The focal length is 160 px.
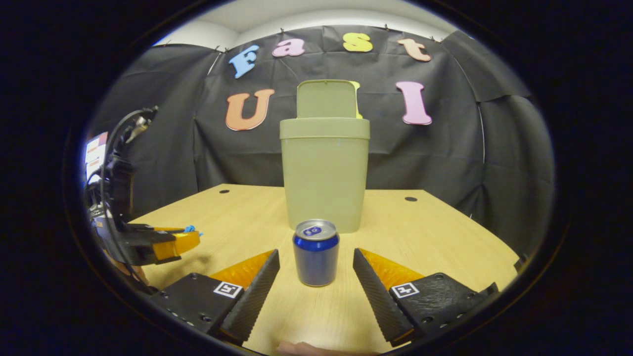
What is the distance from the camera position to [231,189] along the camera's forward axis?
744mm

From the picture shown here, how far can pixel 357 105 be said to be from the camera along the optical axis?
71.4cm

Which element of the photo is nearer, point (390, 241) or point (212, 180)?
point (390, 241)

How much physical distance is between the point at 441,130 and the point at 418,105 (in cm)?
19.5

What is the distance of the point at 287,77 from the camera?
2.402 feet

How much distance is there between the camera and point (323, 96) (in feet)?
1.44

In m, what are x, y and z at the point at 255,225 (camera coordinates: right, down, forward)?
(-0.173, 0.129, 0.392)

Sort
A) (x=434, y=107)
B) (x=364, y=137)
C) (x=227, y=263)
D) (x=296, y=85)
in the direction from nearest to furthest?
(x=227, y=263)
(x=364, y=137)
(x=434, y=107)
(x=296, y=85)

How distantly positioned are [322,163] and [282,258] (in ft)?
0.76

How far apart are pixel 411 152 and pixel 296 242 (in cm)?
75.3

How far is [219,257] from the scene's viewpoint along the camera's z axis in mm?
238

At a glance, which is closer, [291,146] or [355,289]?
[355,289]

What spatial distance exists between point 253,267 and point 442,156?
2.986 ft

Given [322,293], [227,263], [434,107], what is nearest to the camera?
[322,293]

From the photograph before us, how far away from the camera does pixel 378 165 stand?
2.445 feet

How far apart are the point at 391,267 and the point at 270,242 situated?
0.28 metres

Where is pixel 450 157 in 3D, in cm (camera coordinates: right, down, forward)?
(70.7, -15.9, 61.0)

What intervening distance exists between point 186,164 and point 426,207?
4.275 ft

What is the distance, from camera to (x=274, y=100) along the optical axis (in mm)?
761

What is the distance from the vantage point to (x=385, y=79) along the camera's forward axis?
63.2cm

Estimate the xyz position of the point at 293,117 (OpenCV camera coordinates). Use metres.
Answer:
(-0.135, -0.397, 0.768)

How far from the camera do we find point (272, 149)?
80.1cm

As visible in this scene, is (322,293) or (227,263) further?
(227,263)
